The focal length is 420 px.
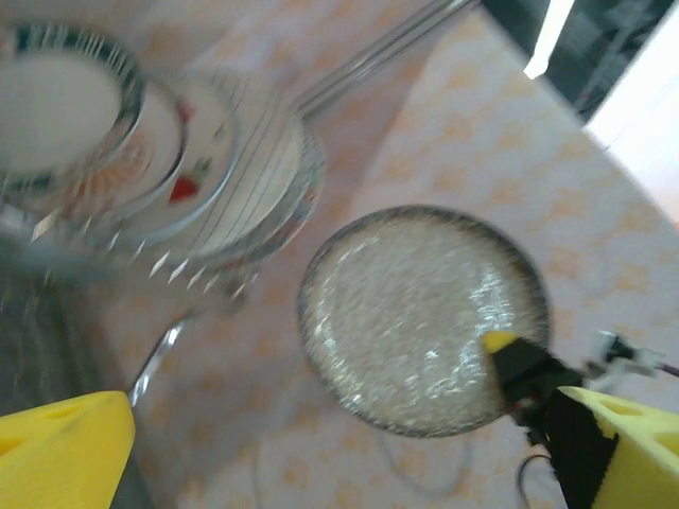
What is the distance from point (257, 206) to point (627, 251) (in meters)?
0.560

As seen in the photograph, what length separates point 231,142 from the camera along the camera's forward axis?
424mm

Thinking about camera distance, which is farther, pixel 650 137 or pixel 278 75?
pixel 650 137

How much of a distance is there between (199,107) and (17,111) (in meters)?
0.159

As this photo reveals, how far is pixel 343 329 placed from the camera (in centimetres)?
48.0

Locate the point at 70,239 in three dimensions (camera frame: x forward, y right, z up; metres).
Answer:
(0.337, -0.214, 0.013)

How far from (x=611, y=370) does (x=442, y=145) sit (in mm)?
465

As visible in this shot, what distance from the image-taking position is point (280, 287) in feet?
2.511

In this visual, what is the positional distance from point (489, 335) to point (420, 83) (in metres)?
0.504

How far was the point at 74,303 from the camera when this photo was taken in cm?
86.0

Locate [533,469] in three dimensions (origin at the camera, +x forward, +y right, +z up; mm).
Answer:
(626, 301, -324)

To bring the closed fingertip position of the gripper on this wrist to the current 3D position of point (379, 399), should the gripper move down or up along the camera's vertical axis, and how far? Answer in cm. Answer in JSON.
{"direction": "down", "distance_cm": 11.7}

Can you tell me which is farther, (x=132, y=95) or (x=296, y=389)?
(x=296, y=389)

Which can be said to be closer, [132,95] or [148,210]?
[132,95]

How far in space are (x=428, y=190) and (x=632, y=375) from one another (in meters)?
0.416

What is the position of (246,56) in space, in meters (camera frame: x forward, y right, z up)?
(0.629, -0.133, 0.302)

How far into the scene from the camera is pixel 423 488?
0.659m

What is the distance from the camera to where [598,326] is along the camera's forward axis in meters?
0.624

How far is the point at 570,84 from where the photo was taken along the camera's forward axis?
2779 mm

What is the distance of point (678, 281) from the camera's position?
60.2 centimetres

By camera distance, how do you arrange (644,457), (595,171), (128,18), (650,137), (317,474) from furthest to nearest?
(650,137) > (317,474) > (595,171) > (128,18) > (644,457)

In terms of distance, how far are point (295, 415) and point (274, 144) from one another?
48.2cm

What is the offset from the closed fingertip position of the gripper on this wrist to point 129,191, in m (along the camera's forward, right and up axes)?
(0.276, -0.183, 0.092)

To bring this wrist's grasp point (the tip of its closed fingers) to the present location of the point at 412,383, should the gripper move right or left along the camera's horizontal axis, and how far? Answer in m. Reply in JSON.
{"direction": "right", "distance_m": 0.082}

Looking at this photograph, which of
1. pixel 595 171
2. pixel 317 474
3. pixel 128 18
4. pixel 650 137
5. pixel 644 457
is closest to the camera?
pixel 644 457

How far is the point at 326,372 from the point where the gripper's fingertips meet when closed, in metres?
0.376

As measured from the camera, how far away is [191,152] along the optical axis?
0.425m
